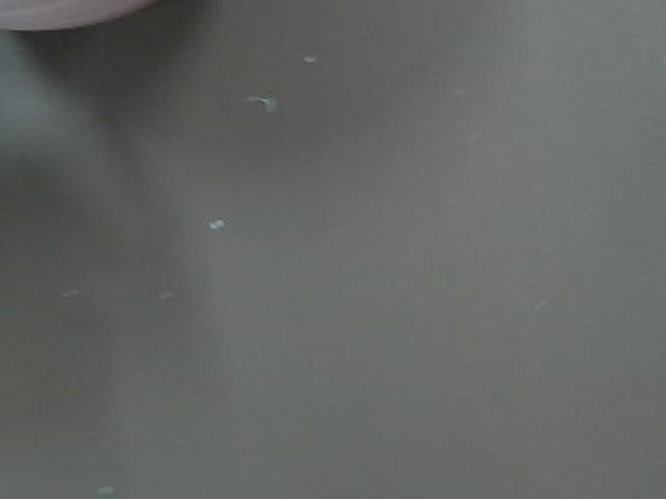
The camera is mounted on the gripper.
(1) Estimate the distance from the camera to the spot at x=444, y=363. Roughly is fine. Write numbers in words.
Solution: Thirty-one centimetres.
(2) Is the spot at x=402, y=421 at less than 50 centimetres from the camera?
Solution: Yes.
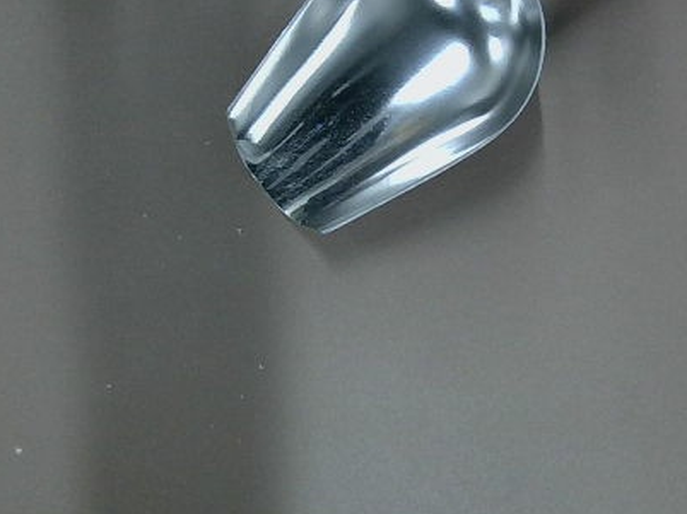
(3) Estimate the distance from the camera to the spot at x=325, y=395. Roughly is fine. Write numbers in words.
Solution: Thirty-seven centimetres.
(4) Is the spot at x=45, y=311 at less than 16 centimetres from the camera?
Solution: No.
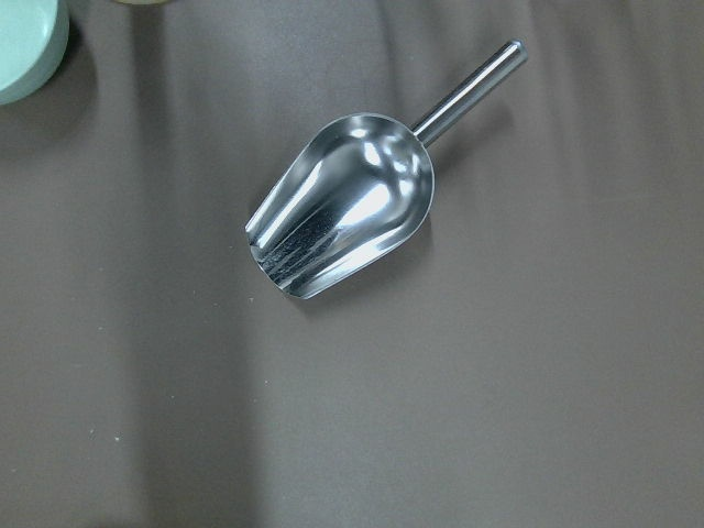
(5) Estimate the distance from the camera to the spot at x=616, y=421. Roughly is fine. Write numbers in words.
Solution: Thirty-eight centimetres.
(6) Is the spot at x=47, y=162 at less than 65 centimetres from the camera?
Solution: Yes.
